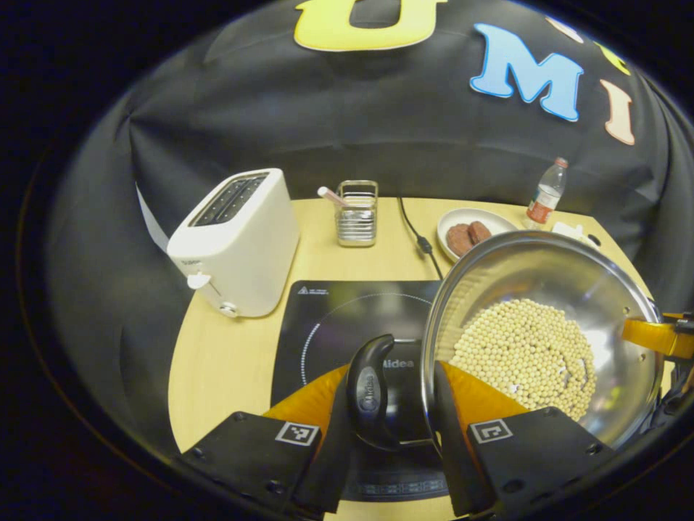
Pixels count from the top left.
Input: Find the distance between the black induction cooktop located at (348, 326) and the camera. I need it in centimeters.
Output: It's roughly 28.2 cm from the lens.
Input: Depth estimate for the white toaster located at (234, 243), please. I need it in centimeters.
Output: It's about 25.9 cm away.
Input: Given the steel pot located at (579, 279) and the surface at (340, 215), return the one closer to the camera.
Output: Should be the steel pot located at (579, 279).
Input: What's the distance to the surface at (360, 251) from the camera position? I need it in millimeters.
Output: 445 mm, roughly.
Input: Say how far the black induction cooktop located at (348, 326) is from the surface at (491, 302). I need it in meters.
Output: Around 0.173 m.
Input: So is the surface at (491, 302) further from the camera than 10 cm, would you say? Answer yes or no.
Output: Yes
